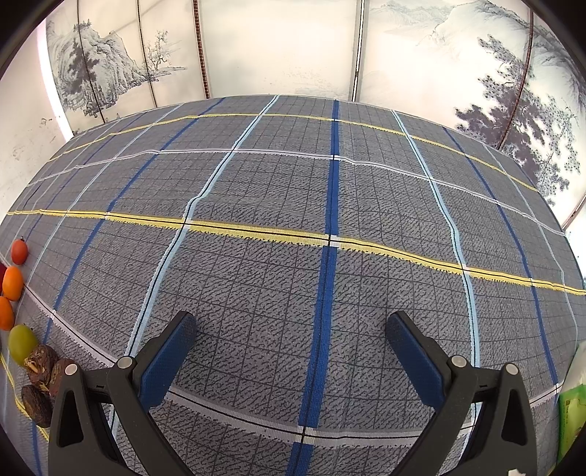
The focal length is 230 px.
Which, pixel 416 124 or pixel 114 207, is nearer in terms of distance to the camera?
pixel 114 207

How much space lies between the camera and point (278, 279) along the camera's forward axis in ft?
0.419

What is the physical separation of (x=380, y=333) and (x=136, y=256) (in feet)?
0.553

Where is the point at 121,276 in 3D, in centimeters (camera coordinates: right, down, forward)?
(-12.2, 2.0, 12.7)

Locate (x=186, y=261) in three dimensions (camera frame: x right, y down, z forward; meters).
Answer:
(-0.068, 0.009, 0.135)

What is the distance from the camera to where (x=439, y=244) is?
14.2cm

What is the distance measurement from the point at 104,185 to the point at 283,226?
23.6 centimetres

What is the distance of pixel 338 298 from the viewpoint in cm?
12.0

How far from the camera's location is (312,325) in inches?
4.40

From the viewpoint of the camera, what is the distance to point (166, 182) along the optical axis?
187 millimetres

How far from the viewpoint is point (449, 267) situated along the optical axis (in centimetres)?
13.1

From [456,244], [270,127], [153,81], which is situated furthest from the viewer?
[153,81]

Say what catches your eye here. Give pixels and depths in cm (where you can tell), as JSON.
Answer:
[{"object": "green fruit", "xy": [22, 343]}, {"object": "green packet", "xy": [570, 417]}, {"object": "table stand folding screen panels", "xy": [278, 48]}, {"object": "red tomato", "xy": [19, 251]}, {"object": "tablecloth", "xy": [256, 190], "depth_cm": 17.4}]

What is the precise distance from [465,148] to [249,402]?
1.380ft

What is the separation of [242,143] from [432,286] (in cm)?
22.4

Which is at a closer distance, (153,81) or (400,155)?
(400,155)

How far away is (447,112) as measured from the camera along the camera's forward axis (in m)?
0.449

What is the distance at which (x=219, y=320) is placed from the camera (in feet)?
0.371
